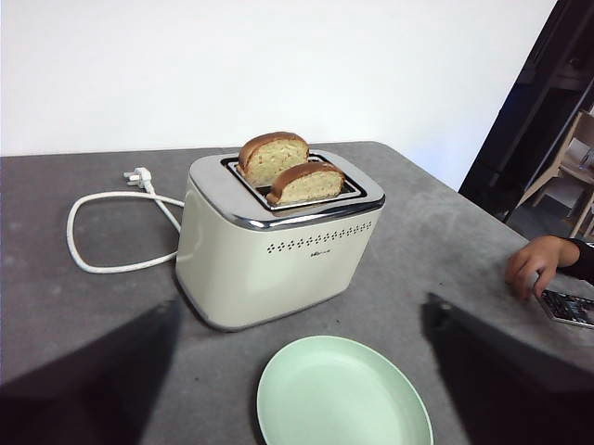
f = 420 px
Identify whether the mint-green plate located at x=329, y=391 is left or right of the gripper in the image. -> Right
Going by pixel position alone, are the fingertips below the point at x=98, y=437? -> No
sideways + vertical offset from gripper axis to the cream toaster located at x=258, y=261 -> Left 5.0 cm / down 13.1 cm
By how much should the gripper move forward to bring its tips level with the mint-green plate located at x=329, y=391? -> Approx. 27.8 cm
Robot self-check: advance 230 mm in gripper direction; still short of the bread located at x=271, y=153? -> Yes
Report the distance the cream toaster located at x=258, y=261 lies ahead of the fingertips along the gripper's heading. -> Approx. 30.4 cm
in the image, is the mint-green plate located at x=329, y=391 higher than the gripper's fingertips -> No
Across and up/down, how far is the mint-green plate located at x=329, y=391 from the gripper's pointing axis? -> Right 2.9 cm / down 28.6 cm
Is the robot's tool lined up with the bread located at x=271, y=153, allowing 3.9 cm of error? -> No
